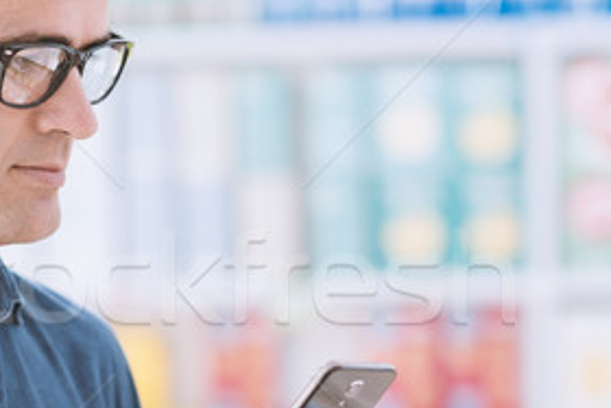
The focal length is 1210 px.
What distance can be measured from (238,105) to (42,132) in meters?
2.01

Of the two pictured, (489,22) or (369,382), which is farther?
(489,22)

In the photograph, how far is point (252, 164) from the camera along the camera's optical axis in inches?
135

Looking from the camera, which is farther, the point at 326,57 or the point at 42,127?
the point at 326,57

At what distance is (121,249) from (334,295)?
62 centimetres

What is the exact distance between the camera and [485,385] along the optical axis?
11.4 feet

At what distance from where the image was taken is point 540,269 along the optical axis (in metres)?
3.42

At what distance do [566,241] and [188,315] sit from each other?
1.10 meters

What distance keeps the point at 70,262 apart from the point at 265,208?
1.87ft

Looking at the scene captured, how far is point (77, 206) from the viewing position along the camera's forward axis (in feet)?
11.1

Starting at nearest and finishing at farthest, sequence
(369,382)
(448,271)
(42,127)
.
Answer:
(369,382) → (42,127) → (448,271)

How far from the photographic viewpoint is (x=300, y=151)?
3.45 meters

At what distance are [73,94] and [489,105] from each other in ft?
7.08

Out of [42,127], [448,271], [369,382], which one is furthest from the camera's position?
[448,271]

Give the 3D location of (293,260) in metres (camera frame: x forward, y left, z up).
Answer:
(3.43, 0.03, -0.16)

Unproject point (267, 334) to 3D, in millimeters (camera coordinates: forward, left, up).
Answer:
(3507, 111, -381)

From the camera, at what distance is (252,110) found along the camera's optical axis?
136 inches

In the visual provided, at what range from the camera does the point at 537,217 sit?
3.42 metres

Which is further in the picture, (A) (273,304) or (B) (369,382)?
(A) (273,304)

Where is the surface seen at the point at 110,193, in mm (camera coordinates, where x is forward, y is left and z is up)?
(3404, 553, 32)

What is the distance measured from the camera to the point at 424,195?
3.43 m

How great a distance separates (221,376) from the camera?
3481 mm

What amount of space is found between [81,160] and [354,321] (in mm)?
906
